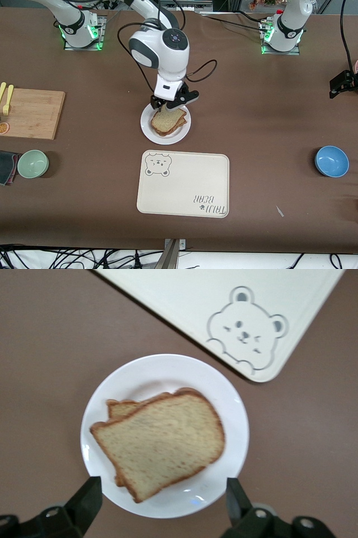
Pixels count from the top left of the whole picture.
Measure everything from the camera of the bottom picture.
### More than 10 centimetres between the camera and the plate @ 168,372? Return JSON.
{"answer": true}

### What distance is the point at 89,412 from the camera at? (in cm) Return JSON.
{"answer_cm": 27.8}

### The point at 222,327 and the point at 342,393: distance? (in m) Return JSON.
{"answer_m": 0.235}

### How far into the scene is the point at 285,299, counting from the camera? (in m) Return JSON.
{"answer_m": 0.327}

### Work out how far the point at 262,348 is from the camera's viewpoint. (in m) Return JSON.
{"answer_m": 0.330}

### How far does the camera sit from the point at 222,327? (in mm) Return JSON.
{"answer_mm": 319}

